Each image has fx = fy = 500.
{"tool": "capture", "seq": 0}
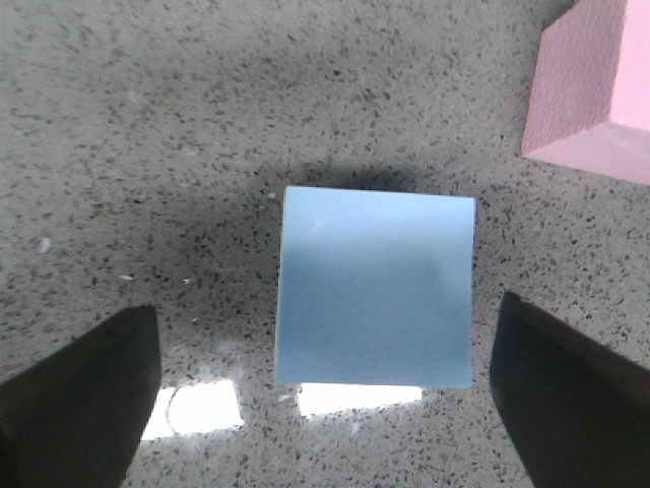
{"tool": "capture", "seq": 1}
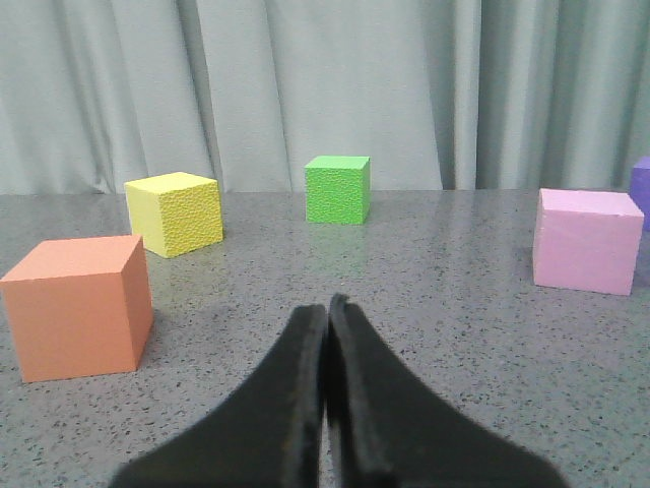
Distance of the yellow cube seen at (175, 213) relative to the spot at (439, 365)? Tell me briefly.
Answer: Looks like 10.5in.
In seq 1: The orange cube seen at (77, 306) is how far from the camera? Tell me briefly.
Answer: Maybe 10.6in.
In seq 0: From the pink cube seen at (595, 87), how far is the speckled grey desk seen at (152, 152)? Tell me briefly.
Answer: About 6.8in apart.
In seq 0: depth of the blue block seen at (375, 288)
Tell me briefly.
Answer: 6.1in or so.
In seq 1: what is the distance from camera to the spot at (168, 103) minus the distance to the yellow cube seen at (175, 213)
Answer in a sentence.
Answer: The spot at (168, 103) sits 6.9in further back.
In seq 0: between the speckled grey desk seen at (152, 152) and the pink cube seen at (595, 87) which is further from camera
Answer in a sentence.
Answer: The speckled grey desk is more distant.
